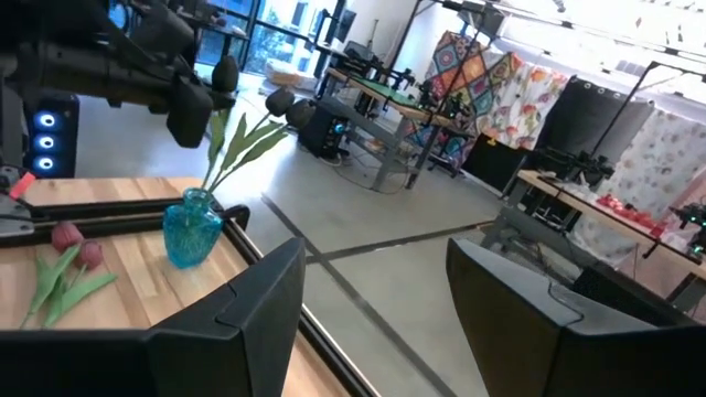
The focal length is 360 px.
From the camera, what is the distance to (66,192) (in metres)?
0.62

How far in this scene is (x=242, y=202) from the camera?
2499 mm

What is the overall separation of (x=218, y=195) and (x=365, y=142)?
5.967 ft

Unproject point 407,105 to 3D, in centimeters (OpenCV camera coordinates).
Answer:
(54.4, -87.5, 344.2)

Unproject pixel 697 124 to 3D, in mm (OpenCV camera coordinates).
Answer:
(3584, -747, 3665)

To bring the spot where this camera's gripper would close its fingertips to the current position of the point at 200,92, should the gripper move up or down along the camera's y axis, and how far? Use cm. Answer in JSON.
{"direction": "up", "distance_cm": 13.1}

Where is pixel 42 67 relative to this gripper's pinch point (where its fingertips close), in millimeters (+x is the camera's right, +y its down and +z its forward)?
(-292, -136, 214)

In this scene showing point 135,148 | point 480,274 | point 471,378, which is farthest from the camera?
point 135,148

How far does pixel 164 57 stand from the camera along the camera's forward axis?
1.278 ft

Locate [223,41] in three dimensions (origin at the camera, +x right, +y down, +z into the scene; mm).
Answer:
(-1631, -1983, 4556)

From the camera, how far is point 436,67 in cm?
531.5

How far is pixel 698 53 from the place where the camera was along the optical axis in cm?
385.5

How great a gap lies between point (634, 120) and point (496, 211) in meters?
1.80

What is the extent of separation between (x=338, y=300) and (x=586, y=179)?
2.26 metres

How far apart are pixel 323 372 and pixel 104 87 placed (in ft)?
1.45

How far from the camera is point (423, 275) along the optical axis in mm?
2505

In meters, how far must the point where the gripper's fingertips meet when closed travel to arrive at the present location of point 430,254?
2.81

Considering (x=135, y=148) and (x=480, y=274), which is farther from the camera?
(x=135, y=148)

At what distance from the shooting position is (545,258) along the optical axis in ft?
9.17

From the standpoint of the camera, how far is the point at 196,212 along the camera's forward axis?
547mm

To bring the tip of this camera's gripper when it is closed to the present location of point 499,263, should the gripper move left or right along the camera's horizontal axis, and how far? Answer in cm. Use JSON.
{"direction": "right", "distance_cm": 2.5}

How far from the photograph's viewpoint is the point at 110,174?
7.293 ft

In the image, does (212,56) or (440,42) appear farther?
(440,42)

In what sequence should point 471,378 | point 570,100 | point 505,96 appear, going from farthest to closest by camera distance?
point 505,96
point 570,100
point 471,378

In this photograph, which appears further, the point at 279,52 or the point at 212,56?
the point at 279,52

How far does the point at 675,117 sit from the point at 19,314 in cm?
521.4

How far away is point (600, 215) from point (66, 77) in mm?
2727
